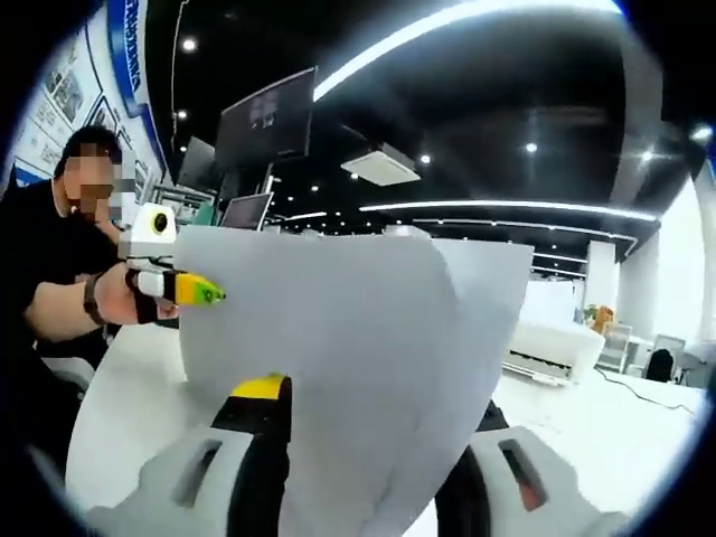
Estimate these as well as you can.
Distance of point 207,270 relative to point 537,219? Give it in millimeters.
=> 5701 mm
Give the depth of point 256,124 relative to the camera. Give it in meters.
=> 0.712 m
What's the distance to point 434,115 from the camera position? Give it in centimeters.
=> 221.1 cm
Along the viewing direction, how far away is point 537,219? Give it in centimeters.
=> 400.2 cm
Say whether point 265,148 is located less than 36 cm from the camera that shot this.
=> no
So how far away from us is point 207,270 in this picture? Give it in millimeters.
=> 192 mm
